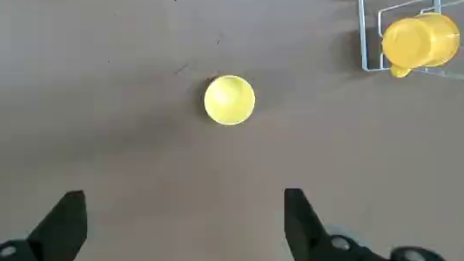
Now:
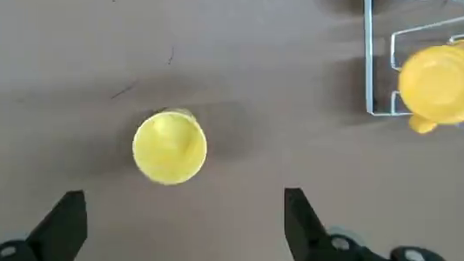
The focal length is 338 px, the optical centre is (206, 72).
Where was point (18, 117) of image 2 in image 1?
[109, 90]
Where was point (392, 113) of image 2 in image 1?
[381, 68]
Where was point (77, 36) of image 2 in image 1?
[149, 28]
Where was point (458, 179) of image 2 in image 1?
[430, 113]
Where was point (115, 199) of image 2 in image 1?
[183, 146]
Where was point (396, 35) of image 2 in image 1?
[381, 12]
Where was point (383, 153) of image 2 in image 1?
[376, 98]
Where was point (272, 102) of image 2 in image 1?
[294, 66]
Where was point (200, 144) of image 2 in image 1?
[250, 96]
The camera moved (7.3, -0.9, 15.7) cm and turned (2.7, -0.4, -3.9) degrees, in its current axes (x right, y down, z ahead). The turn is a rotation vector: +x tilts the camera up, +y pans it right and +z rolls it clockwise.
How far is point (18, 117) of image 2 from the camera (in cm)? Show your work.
Match in image 1: (109, 90)
Lens distortion: small
Without the rotation = (109, 90) rotated by (-2.7, 0.4, 3.9) degrees = (110, 99)
Parallax in x = 110 - 18 = 92 px
Pixels from centre = 110 - 206 = -96 px
Depth = (focal length * move right - pixels from centre * move ahead) / parallax = (338 * 7.3 - (-96) * 15.7) / 92 = (2467.4 - (-1507.2)) / 92 = 3974.6 / 92 = 43.2 cm
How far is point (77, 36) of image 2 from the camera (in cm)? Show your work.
Match in image 1: (149, 28)
Lens distortion: small
Without the rotation = (149, 28) rotated by (-2.7, 0.4, 3.9) degrees = (154, 40)
Parallax in x = 154 - 77 = 77 px
Pixels from centre = 154 - 206 = -52 px
Depth = (focal length * move right - pixels from centre * move ahead) / parallax = (338 * 7.3 - (-52) * 15.7) / 77 = (2467.4 - (-816.4)) / 77 = 3283.8 / 77 = 42.6 cm
